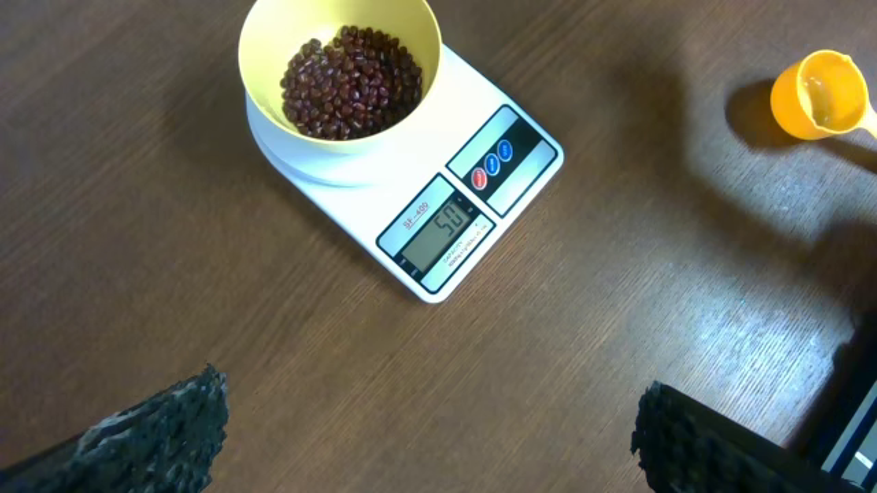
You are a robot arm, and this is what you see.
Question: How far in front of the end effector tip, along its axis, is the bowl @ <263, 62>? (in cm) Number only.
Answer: 23.0

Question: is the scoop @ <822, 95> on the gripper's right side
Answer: yes

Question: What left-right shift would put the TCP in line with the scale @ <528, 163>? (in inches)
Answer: right: 2.6

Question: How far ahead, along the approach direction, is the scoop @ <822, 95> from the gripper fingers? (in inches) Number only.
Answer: 11.5

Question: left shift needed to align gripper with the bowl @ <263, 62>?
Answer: yes

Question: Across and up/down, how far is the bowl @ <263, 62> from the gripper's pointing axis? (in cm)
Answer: left: 11.0, then up: 5.5

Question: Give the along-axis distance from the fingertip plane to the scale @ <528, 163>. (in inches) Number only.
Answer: 9.8

